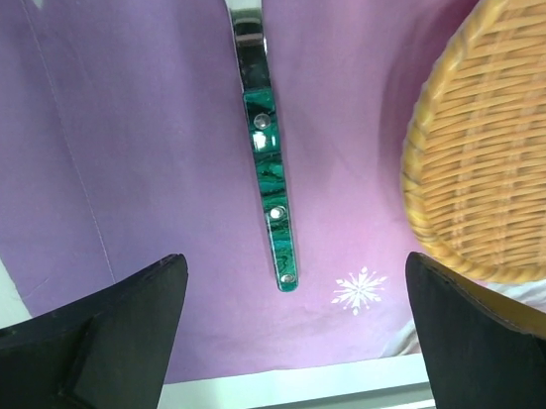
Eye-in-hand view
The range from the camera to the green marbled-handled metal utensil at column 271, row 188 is 17.4 centimetres.
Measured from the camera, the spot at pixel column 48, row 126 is 15.4 centimetres away.
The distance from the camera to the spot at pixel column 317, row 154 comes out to 17.3 centimetres.
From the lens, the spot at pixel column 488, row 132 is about 16.6 centimetres away.
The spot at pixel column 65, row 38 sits 13.7 centimetres from the camera.
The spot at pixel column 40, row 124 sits 15.3 centimetres from the camera.
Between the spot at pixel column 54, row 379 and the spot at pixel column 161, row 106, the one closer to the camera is the spot at pixel column 54, row 379.
